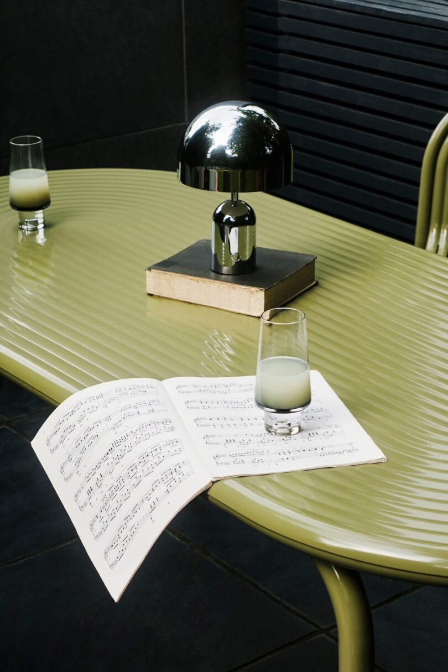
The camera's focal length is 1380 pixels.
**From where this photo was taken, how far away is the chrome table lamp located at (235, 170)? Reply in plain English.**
The chrome table lamp located at (235, 170) appears at a camera distance of 183.2 centimeters.

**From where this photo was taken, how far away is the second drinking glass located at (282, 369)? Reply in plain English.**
The second drinking glass located at (282, 369) appears at a camera distance of 156.4 centimeters.

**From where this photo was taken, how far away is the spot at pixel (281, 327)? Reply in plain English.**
The spot at pixel (281, 327) appears at a camera distance of 155.0 centimeters.

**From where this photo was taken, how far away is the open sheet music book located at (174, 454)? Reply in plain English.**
The open sheet music book located at (174, 454) appears at a camera distance of 155.0 centimeters.

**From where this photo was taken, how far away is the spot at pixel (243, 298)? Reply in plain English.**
The spot at pixel (243, 298) appears at a camera distance of 190.0 centimeters.

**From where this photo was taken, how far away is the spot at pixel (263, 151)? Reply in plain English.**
The spot at pixel (263, 151) appears at a camera distance of 184.1 centimeters.

